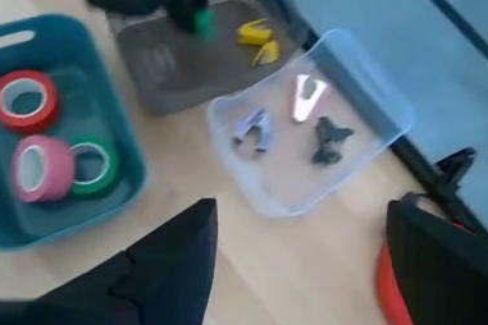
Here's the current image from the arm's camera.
To tow the pink tape roll located at (x=42, y=156) further from the centre of the photo, which side of it should the rope be tied to, left or right? left
If one sentence says the green roll located at (x=87, y=143) is not left of centre and another says the green roll located at (x=87, y=143) is not right of centre, which sentence is wrong, the second or the first? the first
If this image were a map with north pointing down, which of the red roll located at (x=22, y=82) or the pink tape roll located at (x=42, y=156) would lie further north? the pink tape roll
